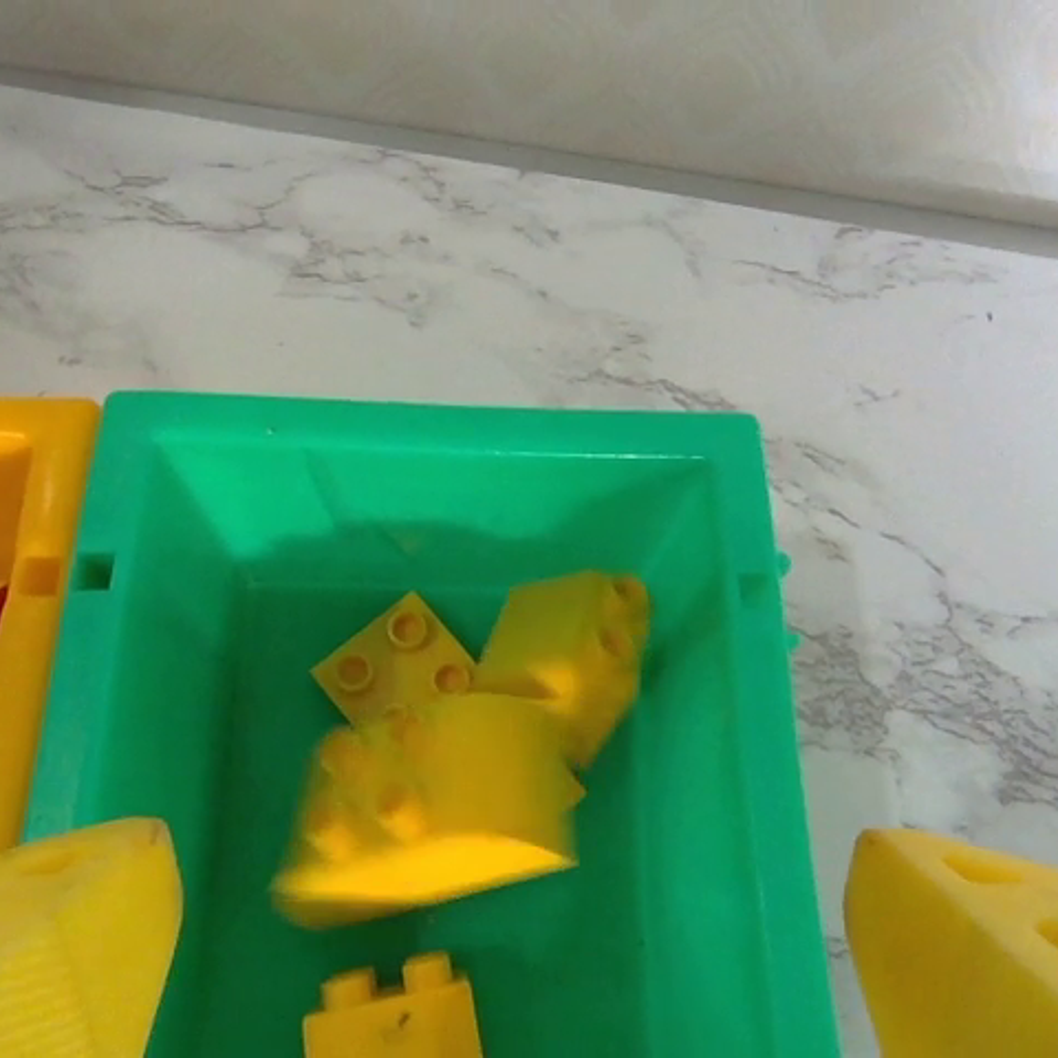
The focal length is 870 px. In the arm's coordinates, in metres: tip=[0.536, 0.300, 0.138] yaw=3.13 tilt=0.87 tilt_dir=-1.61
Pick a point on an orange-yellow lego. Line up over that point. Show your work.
Orange-yellow lego: pixel (437, 803)
Where the gripper would land: (494, 906)
Error right in the picture ≈ -0.012 m
Error up in the picture ≈ 0.015 m
Picture right, in the arm's axes = (cos(yaw), sin(yaw)) = (cos(3.13), sin(3.13)) = (-1.000, 0.012)
Picture up, in the arm's axes = (-sin(yaw), cos(yaw)) = (-0.012, -1.000)
Move = error right × picture right + error up × picture up = -0.012 × (-1.000, 0.012) + 0.015 × (-0.012, -1.000) = (0.012, -0.015) m
Target = tip + move = (0.536, 0.300) + (0.012, -0.015) = (0.548, 0.285) m
Distance to move = √(0.012² + (-0.015)²) = 0.019 m
Lined up before moving (within 0.02 m)? 0.019 < 0.02, so yes
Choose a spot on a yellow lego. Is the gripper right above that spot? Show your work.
Yellow lego: pixel (424, 1019)
Where the gripper would land: (494, 906)
Error right in the picture ≈ -0.014 m
Error up in the picture ≈ -0.021 m
Picture right, in the arm's axes = (cos(yaw), sin(yaw)) = (cos(3.13), sin(3.13)) = (-1.000, 0.012)
Picture up, in the arm's axes = (-sin(yaw), cos(yaw)) = (-0.012, -1.000)
Move = error right × picture right + error up × picture up = -0.014 × (-1.000, 0.012) + (-0.021) × (-0.012, -1.000) = (0.014, 0.021) m
Target = tip + move = (0.536, 0.300) + (0.014, 0.021) = (0.550, 0.321) m
Distance to move = √(0.014² + 0.021²) = 0.025 m
Lined up (within 0.02 m)? 0.025 ≥ 0.02, so no
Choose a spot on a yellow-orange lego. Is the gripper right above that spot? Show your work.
Yellow-orange lego: pixel (404, 660)
Where the gripper would land: (494, 906)
Error right in the picture ≈ -0.023 m
Error up in the picture ≈ 0.053 m
Picture right, in the arm's axes = (cos(yaw), sin(yaw)) = (cos(3.13), sin(3.13)) = (-1.000, 0.012)
Picture up, in the arm's axes = (-sin(yaw), cos(yaw)) = (-0.012, -1.000)
Move = error right × picture right + error up × picture up = -0.023 × (-1.000, 0.012) + 0.053 × (-0.012, -1.000) = (0.022, -0.053) m
Target = tip + move = (0.536, 0.300) + (0.022, -0.053) = (0.558, 0.247) m
Distance to move = √(0.022² + (-0.053)²) = 0.057 m
Lined up (within 0.02 m)? 0.057 ≥ 0.02, so no
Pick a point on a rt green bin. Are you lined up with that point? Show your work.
Rt green bin: pixel (252, 527)
Where the gripper would land: (494, 906)
Error right in the picture ≈ -0.054 m
Error up in the picture ≈ 0.072 m
Picture right, in the arm's axes = (cos(yaw), sin(yaw)) = (cos(3.13), sin(3.13)) = (-1.000, 0.012)
Picture up, in the arm's axes = (-sin(yaw), cos(yaw)) = (-0.012, -1.000)
Move = error right × picture right + error up × picture up = -0.054 × (-1.000, 0.012) + 0.072 × (-0.012, -1.000) = (0.053, -0.073) m
Target = tip + move = (0.536, 0.300) + (0.053, -0.073) = (0.589, 0.227) m
Distance to move = √(0.053² + (-0.073)²) = 0.090 m
Lined up (within 0.02 m)? 0.090 ≥ 0.02, so no
